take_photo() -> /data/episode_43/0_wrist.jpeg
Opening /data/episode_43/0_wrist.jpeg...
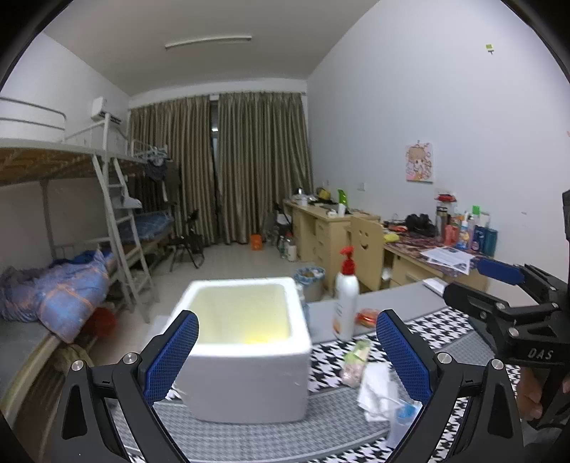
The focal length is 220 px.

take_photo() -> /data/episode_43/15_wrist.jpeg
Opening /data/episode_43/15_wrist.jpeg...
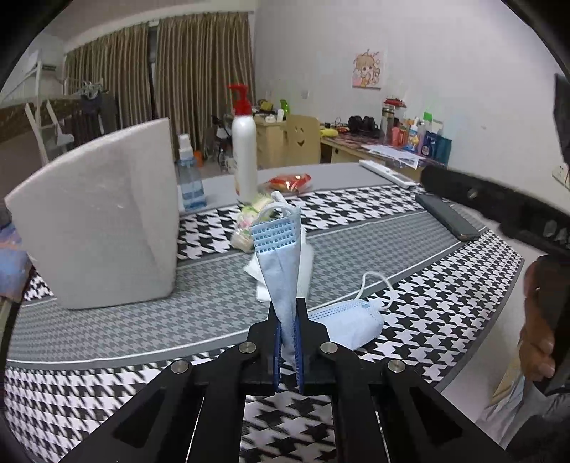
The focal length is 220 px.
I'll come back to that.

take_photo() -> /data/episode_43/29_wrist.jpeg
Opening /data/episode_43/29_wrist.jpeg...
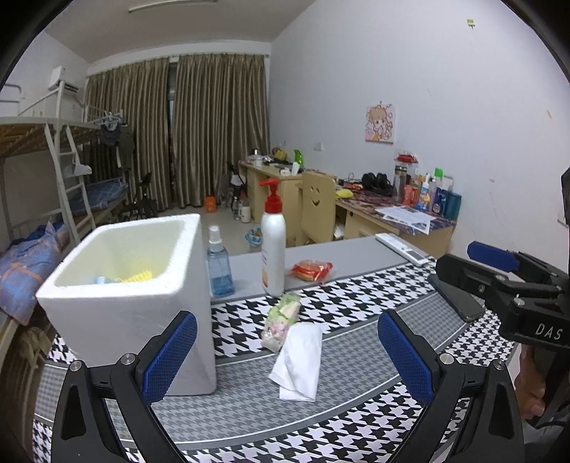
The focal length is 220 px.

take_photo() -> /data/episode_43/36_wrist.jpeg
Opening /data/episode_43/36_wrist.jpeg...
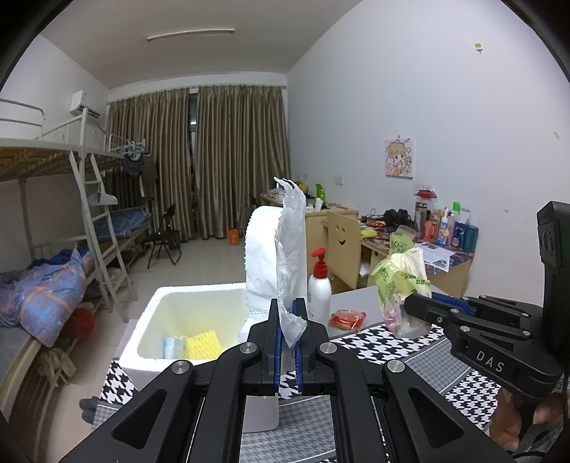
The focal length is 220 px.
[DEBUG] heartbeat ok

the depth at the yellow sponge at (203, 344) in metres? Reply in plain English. Somewhere near 0.31 m.
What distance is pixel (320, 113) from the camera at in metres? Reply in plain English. Close to 2.46 m.
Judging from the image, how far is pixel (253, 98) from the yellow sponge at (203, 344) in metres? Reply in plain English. ~4.06 m
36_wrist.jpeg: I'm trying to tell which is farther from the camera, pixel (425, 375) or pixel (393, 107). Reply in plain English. Pixel (393, 107), it's more distant.
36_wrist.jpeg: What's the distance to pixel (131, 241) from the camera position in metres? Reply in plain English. Around 2.31 m.
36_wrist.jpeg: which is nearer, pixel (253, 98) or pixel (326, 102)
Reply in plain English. pixel (326, 102)
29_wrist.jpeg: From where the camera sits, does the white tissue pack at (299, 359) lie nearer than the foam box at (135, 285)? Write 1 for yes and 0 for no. 0
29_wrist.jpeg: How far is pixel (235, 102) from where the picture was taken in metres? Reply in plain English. The camera is 3.04 m from pixel (235, 102).
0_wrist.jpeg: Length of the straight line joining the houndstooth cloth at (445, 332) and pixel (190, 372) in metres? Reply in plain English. Around 0.53 m.
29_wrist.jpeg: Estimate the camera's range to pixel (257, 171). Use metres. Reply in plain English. Estimated at 2.35 m.
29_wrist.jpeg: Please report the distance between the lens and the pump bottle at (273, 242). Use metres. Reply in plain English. Roughly 0.34 m from the viewpoint.
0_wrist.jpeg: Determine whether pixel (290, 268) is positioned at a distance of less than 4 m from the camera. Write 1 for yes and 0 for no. 1
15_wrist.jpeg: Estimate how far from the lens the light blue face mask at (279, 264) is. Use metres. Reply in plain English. I'd estimate 0.09 m.
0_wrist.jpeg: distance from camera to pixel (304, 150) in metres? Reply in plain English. Close to 3.70 m.
